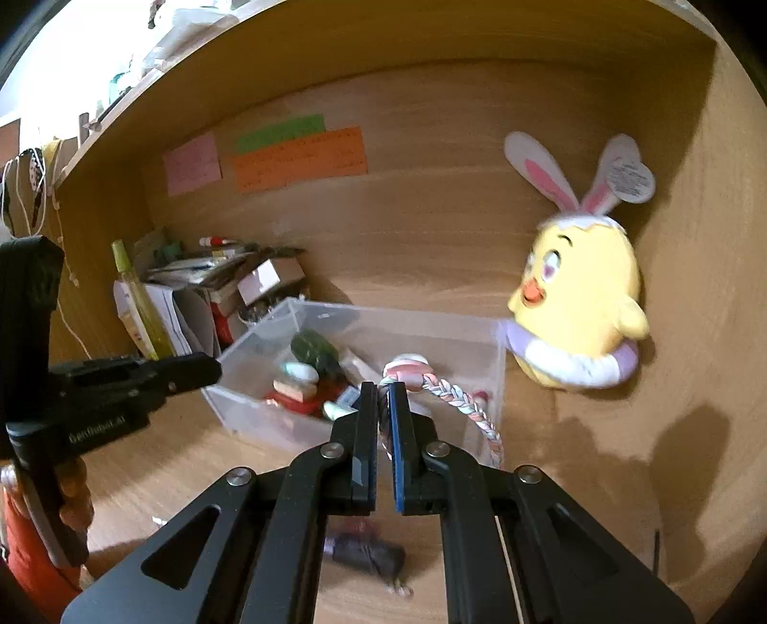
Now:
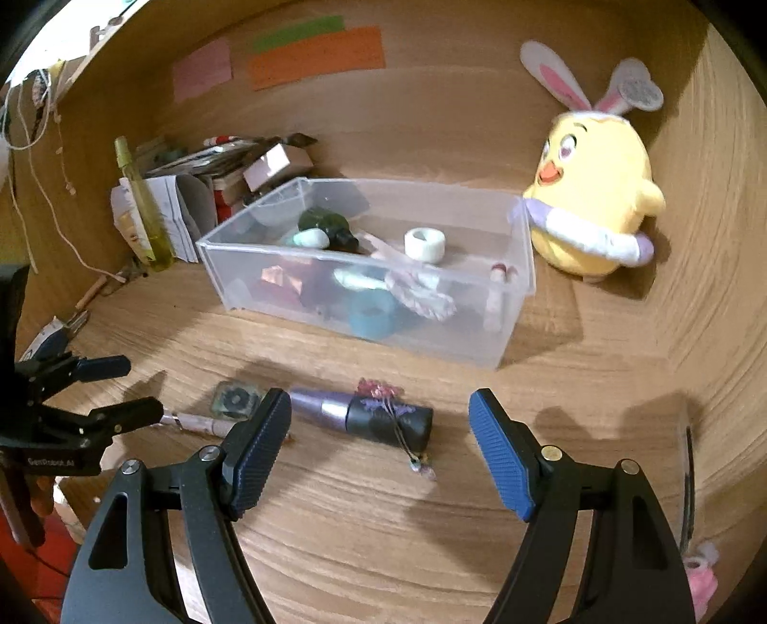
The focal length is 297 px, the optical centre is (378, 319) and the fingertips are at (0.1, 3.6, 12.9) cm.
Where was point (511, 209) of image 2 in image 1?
[493, 335]
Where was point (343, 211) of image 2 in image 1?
[333, 333]
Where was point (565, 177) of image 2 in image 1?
[548, 300]
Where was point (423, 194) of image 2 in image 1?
[408, 317]
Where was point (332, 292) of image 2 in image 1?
[322, 428]
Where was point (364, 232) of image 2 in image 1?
[352, 355]
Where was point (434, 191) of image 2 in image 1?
[418, 315]
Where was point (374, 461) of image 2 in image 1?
[357, 582]
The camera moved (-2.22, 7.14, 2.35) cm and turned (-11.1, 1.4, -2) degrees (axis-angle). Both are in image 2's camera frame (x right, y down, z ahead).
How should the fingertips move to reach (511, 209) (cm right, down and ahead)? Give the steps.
Match in image 1: (493, 335)
Lens distortion: too large to triangulate
Depth ~ 25.8 cm
Right of the camera ~ 13.2 cm
Down from the camera ~ -10.8 cm
From the fingertips = (right, down, depth) - fingertips = (13.2, -10.8, 25.8) - (0.1, 3.6, 12.9) = (13.1, -14.4, 12.9) cm
Between the fingers? no
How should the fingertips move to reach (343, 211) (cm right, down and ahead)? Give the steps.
Match in image 1: (333, 333)
Lens distortion: too large to triangulate
Depth ~ 32.9 cm
Right of the camera ~ -4.0 cm
Down from the camera ~ -12.5 cm
From the fingertips = (right, down, depth) - fingertips = (-4.0, -12.5, 32.9) - (0.1, 3.6, 12.9) = (-4.1, -16.1, 20.0) cm
Between the fingers? no
